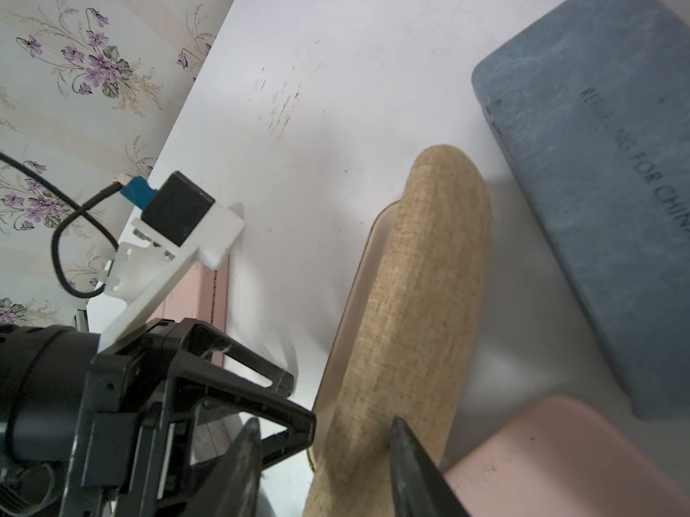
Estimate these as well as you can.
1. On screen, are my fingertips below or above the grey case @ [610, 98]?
Below.
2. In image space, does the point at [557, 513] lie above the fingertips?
No.
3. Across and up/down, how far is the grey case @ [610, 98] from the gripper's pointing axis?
Right 11.4 cm / up 9.0 cm.
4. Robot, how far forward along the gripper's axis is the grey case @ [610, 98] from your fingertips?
Approximately 6.9 cm.
